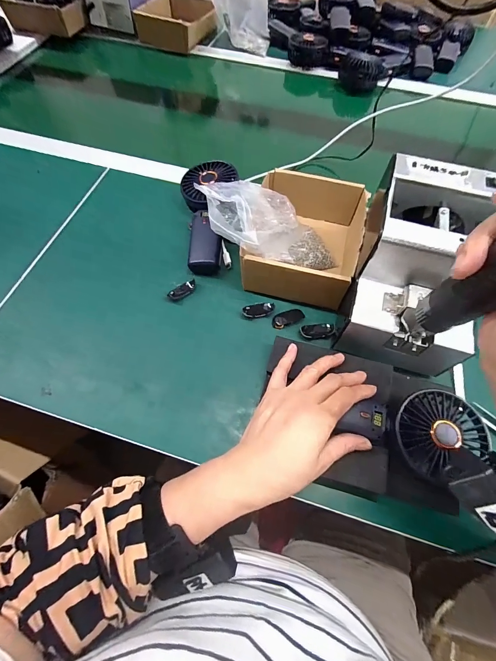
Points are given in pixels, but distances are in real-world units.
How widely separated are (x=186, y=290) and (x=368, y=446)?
289 millimetres

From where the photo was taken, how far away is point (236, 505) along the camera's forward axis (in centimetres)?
25.6

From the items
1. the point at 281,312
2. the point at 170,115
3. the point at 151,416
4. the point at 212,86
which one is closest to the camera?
the point at 151,416

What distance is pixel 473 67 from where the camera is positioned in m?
0.81

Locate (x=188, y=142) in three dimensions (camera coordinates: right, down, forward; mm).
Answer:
(-254, -806, 1345)

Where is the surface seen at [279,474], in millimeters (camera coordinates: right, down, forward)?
(26, 122, 265)

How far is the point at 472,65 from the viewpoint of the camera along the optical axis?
2.672 feet

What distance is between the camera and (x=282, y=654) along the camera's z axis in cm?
23.2

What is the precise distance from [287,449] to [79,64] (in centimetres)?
109.2

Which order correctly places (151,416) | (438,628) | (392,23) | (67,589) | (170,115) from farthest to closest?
1. (170,115)
2. (392,23)
3. (438,628)
4. (151,416)
5. (67,589)

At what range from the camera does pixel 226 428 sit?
1.164ft

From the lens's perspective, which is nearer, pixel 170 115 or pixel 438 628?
pixel 438 628

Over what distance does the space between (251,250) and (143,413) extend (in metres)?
0.23

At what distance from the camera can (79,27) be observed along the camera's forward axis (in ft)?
2.54

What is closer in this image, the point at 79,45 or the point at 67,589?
the point at 67,589

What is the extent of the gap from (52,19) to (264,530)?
3.840 ft

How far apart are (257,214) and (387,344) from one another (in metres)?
0.21

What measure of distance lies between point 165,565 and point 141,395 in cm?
17.4

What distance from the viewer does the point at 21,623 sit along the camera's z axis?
0.22 m

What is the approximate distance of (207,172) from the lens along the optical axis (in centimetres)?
46.7

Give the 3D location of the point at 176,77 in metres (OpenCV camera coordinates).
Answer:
(-0.190, -0.673, 0.835)

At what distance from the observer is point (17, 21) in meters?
0.77

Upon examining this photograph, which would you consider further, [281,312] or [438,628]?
[438,628]
